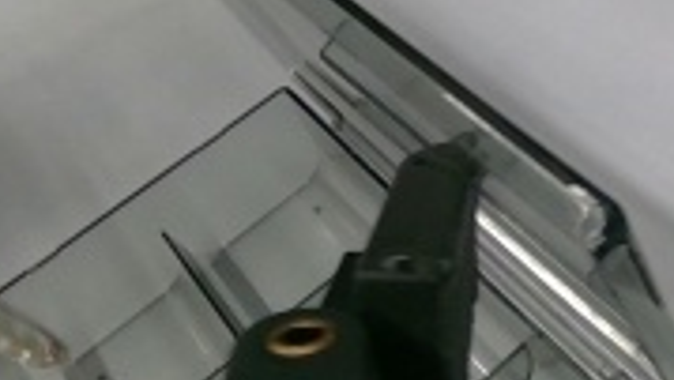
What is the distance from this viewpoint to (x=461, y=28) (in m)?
0.339

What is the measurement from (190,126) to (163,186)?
83 mm

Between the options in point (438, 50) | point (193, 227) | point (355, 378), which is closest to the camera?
point (355, 378)

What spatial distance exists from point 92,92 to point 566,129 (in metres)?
0.217

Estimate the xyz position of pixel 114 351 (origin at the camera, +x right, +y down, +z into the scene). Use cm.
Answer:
(-7.3, 5.5, 30.3)

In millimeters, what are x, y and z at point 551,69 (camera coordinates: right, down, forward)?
(84, -47, 310)

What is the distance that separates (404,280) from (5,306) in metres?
0.229

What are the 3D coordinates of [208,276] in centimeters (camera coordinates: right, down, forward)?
(-4.3, 3.0, 30.4)

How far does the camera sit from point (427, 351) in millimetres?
73

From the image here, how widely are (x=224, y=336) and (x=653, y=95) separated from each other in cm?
17.3

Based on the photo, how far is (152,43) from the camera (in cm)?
40.1

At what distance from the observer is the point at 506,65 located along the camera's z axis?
0.318 meters

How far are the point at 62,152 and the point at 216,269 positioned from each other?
108 mm

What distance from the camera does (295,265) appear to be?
29.6cm

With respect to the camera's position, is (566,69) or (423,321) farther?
(566,69)

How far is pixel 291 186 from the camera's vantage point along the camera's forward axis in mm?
311

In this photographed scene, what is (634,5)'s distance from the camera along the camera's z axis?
0.314 metres

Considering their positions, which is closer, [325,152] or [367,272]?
[367,272]

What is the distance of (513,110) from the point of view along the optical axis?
30.5cm

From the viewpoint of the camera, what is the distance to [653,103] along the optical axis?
28.4 centimetres

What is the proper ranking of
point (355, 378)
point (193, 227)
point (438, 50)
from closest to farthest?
point (355, 378)
point (193, 227)
point (438, 50)

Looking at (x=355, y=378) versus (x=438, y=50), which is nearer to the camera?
(x=355, y=378)

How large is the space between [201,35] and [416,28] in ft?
0.342
